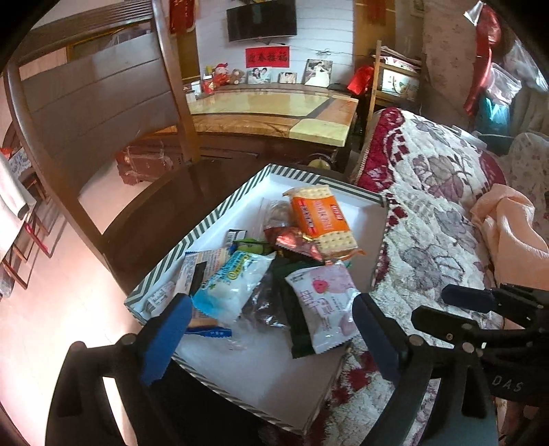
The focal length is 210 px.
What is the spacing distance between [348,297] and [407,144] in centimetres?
49.6

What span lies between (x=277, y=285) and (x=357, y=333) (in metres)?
0.09

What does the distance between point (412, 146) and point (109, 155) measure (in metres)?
0.70

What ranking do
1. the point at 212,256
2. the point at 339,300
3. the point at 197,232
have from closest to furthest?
the point at 339,300
the point at 212,256
the point at 197,232

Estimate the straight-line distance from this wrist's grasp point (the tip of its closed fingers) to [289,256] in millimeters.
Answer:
91

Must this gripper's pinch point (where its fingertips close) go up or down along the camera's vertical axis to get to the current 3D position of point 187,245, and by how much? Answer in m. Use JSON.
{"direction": "up", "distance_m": 0.024}

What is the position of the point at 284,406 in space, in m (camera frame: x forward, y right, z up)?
(0.148, 0.012, -0.157)

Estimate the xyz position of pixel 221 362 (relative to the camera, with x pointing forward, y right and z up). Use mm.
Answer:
(179, -50, -126)

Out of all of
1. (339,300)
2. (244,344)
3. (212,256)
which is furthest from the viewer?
(212,256)

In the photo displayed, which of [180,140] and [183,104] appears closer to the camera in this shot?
[183,104]

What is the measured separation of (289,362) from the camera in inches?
7.07

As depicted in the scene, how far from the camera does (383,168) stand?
0.46 m

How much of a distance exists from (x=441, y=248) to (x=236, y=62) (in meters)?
2.45

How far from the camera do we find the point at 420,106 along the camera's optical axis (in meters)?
0.96

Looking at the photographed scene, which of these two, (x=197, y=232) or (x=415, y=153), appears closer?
(x=197, y=232)

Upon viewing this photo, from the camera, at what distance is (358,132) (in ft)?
4.53

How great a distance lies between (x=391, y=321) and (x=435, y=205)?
0.42 m

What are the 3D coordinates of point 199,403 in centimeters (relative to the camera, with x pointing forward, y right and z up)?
(15.0, -7.1, -16.5)

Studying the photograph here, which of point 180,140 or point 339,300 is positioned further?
point 180,140

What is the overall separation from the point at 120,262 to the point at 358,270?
35.7cm

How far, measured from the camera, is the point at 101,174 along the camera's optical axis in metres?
1.50

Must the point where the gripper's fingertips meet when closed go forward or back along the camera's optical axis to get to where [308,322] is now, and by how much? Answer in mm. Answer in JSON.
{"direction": "forward", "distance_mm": 42}

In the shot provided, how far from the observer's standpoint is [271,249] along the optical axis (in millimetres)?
239

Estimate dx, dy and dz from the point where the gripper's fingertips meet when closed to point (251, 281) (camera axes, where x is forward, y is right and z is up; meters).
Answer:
(0.051, -0.017, -0.005)

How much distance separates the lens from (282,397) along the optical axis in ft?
0.51

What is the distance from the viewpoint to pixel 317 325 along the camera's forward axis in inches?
6.43

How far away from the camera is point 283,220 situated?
0.26 metres
